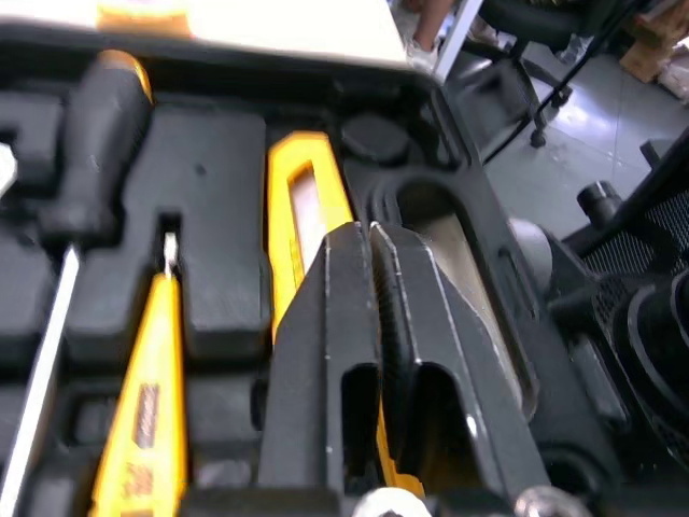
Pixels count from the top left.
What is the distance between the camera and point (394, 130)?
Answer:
Around 184mm.
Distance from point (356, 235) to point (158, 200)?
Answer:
Around 89mm.
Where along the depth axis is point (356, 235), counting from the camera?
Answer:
Around 81mm.
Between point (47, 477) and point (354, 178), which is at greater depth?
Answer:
Point (354, 178).
